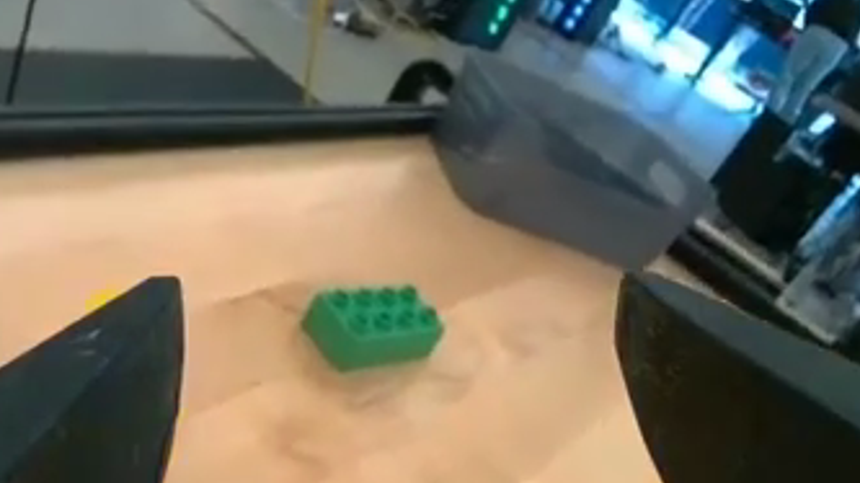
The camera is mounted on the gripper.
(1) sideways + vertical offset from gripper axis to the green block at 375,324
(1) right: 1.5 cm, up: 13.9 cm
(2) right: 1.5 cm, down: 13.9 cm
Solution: 2
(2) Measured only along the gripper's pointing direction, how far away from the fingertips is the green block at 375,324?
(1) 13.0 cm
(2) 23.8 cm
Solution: 2
